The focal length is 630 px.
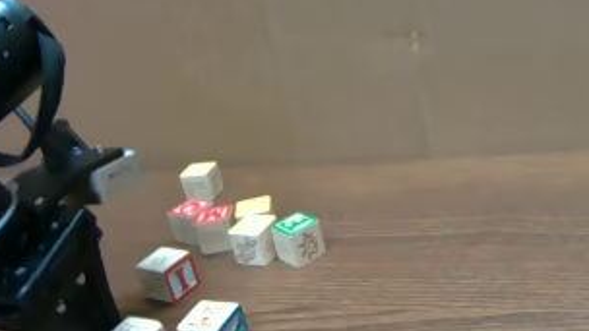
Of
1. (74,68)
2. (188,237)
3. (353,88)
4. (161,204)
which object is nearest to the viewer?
(188,237)

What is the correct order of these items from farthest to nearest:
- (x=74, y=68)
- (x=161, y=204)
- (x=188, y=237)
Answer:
(x=74, y=68) > (x=161, y=204) > (x=188, y=237)

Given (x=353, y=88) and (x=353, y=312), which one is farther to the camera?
(x=353, y=88)

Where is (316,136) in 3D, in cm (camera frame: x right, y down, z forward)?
(2.7, -3.1, 68.7)

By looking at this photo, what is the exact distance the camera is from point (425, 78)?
609 mm

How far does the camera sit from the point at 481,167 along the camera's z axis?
59.2 cm

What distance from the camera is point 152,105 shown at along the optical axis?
762 millimetres

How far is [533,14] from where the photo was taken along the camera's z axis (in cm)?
54.2

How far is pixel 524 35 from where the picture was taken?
55.3cm

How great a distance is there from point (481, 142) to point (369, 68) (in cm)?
13.5

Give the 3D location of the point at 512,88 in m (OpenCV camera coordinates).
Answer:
(0.208, -0.074, 0.577)

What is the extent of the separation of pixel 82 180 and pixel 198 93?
1.051 ft

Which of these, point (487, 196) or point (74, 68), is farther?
point (74, 68)

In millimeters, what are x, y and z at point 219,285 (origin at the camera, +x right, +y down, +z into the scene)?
(-56, 94, 506)

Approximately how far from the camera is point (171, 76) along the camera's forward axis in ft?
2.405

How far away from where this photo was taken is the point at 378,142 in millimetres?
658

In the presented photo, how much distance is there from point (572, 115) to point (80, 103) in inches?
22.43

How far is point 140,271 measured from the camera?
505 millimetres

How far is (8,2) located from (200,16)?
0.333 m

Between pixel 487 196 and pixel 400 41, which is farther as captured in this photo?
pixel 400 41

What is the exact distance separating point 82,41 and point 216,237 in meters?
0.340

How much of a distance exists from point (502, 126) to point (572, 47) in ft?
0.331

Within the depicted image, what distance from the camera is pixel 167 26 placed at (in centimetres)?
70.6
